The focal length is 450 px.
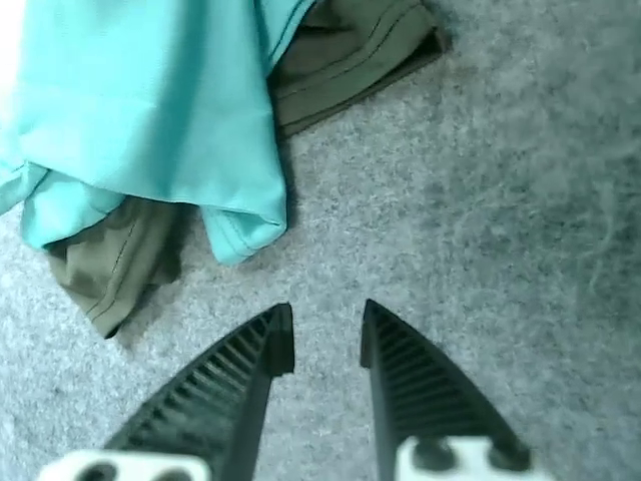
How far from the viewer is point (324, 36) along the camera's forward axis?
0.627 feet

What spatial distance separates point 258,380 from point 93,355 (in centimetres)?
19.6

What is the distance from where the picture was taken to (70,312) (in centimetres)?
26.8

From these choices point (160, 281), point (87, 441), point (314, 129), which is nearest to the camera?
point (314, 129)

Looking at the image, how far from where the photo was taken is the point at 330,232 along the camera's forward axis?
7.95 inches

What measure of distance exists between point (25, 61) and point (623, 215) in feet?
0.822

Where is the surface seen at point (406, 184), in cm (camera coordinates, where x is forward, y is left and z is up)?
(18.8, -3.6, 2.4)

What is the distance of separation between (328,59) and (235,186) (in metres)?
0.067

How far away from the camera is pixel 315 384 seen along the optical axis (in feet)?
0.677

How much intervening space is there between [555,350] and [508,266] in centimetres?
3.4

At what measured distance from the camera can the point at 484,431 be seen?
82 millimetres

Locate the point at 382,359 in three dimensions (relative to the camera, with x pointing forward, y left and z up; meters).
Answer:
(0.107, -0.015, -0.028)

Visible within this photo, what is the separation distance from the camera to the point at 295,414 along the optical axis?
0.211 meters

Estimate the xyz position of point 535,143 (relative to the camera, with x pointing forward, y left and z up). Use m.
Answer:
(0.169, -0.081, 0.036)

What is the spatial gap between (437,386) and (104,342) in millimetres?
220

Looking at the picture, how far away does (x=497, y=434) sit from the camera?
0.081m

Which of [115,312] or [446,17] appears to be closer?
[446,17]

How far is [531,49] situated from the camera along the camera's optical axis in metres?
0.169

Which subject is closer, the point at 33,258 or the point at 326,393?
the point at 326,393

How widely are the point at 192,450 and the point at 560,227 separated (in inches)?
5.76

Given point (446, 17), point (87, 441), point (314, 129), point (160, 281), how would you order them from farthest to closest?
point (87, 441) > point (160, 281) > point (314, 129) > point (446, 17)

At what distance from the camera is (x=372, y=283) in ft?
0.638
